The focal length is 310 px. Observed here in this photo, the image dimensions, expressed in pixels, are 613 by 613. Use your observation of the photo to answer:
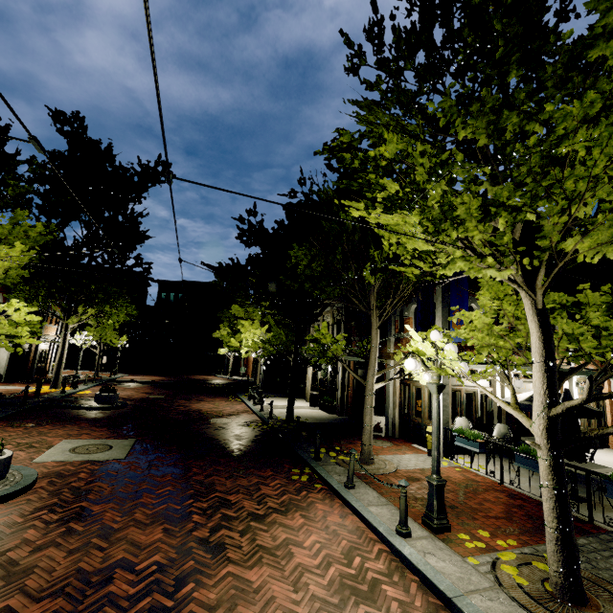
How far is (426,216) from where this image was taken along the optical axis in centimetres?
405

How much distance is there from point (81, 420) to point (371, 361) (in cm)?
1175

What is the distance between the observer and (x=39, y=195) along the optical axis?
1877 centimetres

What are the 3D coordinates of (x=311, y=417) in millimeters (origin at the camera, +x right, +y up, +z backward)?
(275, -5769, -15984)

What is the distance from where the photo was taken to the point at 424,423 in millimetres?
11570

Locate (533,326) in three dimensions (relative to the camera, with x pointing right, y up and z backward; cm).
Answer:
(330, -29, -446)

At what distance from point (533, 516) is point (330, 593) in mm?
5185

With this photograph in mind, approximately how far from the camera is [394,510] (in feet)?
20.5

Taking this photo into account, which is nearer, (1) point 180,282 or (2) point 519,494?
(2) point 519,494

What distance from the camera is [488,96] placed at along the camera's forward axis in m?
3.78

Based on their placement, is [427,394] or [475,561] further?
[427,394]

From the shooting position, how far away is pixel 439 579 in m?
4.29

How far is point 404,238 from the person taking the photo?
20.4 feet

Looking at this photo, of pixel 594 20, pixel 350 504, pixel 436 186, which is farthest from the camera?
pixel 594 20

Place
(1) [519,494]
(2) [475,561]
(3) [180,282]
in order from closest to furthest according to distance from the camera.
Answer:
1. (2) [475,561]
2. (1) [519,494]
3. (3) [180,282]

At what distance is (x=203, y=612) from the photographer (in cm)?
364

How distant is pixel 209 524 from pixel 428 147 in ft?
25.3

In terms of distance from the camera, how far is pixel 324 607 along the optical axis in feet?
12.6

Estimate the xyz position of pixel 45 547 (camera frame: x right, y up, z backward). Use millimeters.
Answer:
(-3902, -3601, -4582)

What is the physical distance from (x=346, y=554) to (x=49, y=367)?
105 feet

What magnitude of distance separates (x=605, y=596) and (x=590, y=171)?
5614mm

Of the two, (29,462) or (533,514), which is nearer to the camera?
(533,514)

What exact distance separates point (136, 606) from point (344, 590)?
261 cm
